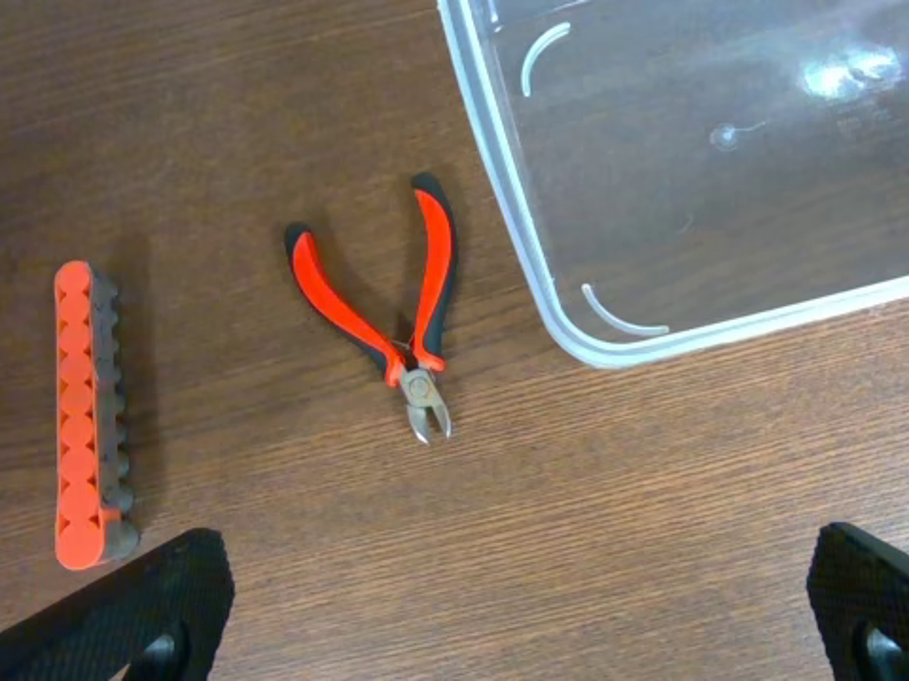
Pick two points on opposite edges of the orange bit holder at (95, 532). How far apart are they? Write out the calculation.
True span ≈ 11.6 cm
Edge pixels: (96, 273), (96, 564)
Span in pixels = 564 − 273 = 291 px
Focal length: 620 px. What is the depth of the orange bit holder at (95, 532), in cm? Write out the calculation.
Distance = focal length × true span / span in pixels = 620 × 11.6 / 291 = 24.7 cm
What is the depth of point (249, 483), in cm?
24.9
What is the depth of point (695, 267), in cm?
25.1
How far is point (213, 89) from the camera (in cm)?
28.6
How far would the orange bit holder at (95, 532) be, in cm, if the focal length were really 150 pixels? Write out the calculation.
Distance = focal length × true span / span in pixels = 150 × 11.6 / 291 = 6.0 cm
